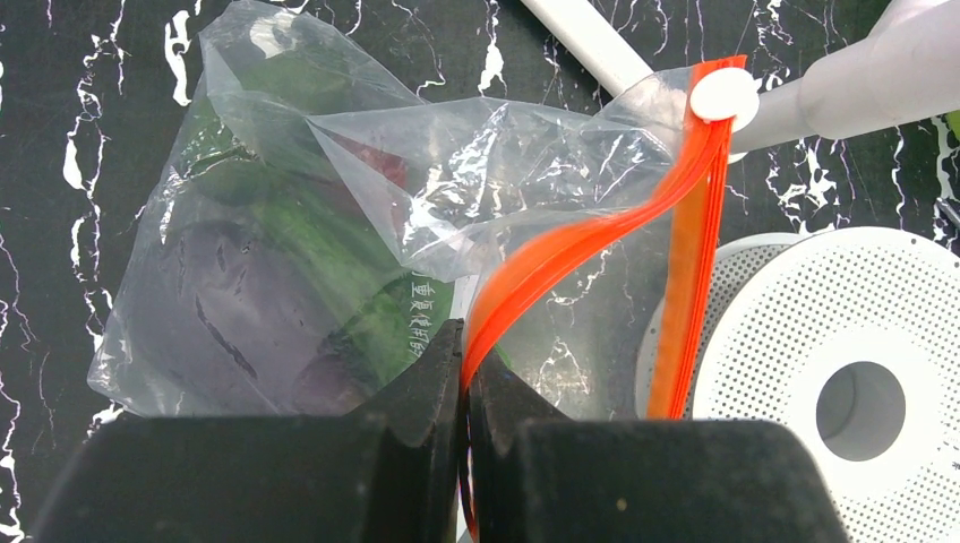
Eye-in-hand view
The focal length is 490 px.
is the white slider thinner than 40 millimeters across
Yes or no?
Answer:
yes
What distance is there between the bag at pixel (x=340, y=215) and the purple eggplant at pixel (x=210, y=306) in millimeters?
Answer:
91
Which is the more faraway one, the white slider or the bag?
Answer:
bag
